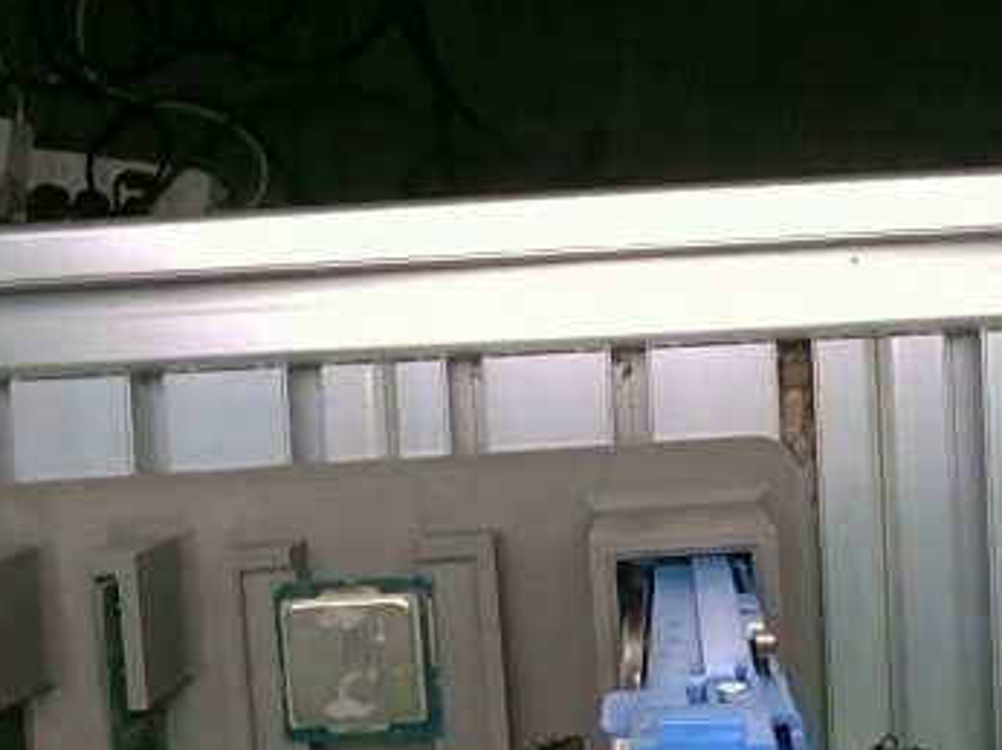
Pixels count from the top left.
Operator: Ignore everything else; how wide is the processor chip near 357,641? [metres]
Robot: 0.034 m
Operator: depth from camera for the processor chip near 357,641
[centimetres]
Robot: 26.0 cm
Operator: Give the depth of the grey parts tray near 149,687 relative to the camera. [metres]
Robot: 0.254 m
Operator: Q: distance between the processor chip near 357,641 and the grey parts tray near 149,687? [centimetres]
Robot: 4.7 cm
